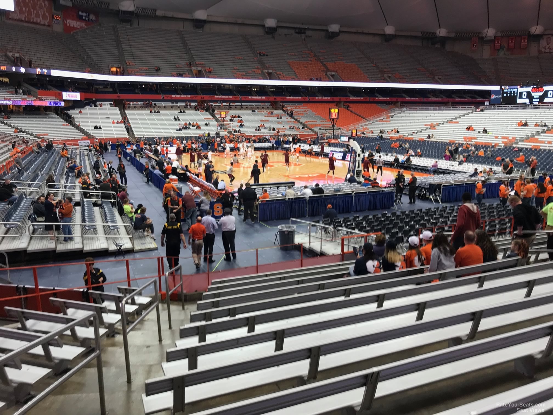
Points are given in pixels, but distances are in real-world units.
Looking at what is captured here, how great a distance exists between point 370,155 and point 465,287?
21.1 m

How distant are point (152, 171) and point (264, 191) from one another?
32.1 ft

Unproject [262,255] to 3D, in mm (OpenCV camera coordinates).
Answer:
(-425, 1428, 11211)

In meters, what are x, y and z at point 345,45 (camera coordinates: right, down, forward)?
(12.90, -30.21, 70.75)

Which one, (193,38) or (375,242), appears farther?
(193,38)

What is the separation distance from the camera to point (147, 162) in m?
23.3

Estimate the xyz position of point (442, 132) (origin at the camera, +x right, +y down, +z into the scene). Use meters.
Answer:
(18.03, -8.11, 41.25)

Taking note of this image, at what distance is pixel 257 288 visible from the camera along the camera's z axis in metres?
5.97

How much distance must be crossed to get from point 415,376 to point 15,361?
11.9ft

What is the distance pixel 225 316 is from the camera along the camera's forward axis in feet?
13.9

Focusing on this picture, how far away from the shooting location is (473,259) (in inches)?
211

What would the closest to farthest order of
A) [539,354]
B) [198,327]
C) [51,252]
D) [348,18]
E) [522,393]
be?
[522,393] < [539,354] < [198,327] < [51,252] < [348,18]

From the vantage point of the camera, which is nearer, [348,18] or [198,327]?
[198,327]

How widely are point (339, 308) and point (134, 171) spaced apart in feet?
84.4

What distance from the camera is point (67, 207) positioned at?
36.5 ft

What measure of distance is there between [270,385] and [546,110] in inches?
1745

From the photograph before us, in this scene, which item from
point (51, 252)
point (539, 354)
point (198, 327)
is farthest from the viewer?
point (51, 252)

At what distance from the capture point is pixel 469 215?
21.8 ft

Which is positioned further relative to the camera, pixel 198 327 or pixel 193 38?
pixel 193 38

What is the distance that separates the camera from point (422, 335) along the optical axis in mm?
3352

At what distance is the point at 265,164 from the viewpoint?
84.2 ft

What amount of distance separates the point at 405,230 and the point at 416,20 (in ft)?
229

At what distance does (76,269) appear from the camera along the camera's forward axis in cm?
979
